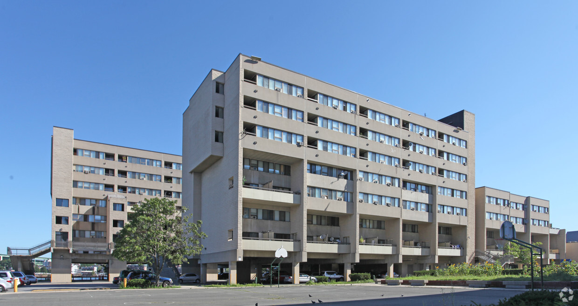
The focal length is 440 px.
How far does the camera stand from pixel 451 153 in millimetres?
74312

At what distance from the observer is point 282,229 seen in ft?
179

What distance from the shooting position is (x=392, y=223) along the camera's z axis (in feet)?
212

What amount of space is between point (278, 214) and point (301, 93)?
15375 millimetres

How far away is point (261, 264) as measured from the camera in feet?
196

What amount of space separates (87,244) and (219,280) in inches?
1101

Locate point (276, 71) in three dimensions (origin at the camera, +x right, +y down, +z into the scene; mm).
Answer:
(-1545, -9835, 53281)

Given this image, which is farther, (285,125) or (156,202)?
(285,125)

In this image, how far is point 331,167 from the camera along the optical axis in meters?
57.7

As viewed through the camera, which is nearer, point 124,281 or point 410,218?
point 124,281

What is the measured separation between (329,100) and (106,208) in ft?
152

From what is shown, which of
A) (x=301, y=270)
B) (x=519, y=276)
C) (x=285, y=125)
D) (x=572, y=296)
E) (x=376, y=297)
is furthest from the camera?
(x=301, y=270)

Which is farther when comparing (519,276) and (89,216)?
(89,216)

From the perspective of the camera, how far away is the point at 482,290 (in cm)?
3011

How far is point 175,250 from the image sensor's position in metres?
43.0

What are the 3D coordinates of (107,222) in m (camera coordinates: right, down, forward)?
(-32.04, 12.26, 78.00)

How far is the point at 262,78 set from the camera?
52.2m

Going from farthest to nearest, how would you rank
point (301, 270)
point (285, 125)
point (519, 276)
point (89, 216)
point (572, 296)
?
point (89, 216) → point (301, 270) → point (285, 125) → point (519, 276) → point (572, 296)

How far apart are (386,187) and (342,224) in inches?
342

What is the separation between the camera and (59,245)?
71.2 metres

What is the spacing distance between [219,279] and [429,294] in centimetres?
4082

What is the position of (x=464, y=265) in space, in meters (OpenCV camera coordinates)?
(21.23, 13.55, 53.31)

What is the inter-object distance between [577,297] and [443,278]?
112 ft
